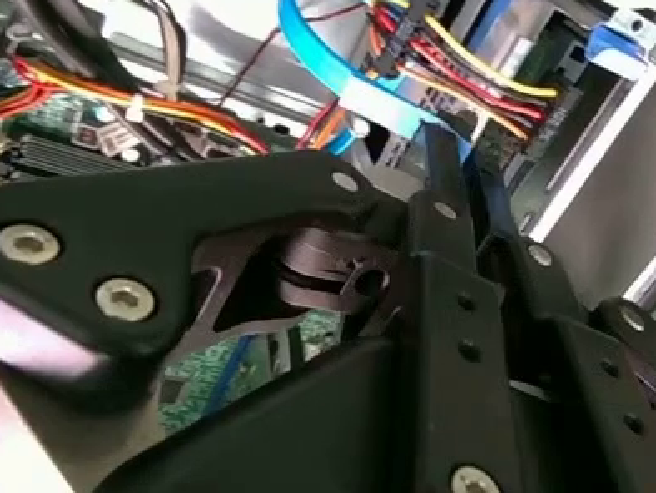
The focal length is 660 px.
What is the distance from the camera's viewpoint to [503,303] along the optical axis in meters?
0.12

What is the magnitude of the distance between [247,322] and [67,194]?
3.5 cm

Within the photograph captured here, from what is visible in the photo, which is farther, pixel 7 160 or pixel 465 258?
pixel 7 160

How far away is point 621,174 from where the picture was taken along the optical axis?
0.27 meters

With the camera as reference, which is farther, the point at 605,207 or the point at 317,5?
the point at 317,5

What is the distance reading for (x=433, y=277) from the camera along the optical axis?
0.09m

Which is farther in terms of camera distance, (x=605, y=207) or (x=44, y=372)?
(x=605, y=207)

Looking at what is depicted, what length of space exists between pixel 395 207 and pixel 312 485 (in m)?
0.06

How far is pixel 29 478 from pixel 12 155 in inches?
10.74

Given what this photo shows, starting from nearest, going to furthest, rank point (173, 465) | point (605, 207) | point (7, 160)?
point (173, 465) → point (605, 207) → point (7, 160)

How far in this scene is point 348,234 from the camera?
11.2 centimetres

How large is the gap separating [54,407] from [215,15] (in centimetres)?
27.3

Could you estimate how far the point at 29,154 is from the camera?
1.041 ft

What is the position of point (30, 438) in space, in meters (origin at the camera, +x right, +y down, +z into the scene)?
(-0.029, 0.019, 0.069)

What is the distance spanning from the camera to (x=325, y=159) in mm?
116

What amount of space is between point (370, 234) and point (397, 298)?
1.9 centimetres

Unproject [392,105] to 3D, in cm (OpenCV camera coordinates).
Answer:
(1.6, -3.5, 16.0)

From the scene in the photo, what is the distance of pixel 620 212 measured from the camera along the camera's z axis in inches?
10.37

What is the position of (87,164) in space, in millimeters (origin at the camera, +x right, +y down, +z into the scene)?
(-113, -39, 323)

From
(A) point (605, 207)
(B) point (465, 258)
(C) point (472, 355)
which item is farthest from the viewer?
(A) point (605, 207)

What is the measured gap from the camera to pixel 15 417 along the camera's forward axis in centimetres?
7.0

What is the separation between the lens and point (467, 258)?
111 millimetres
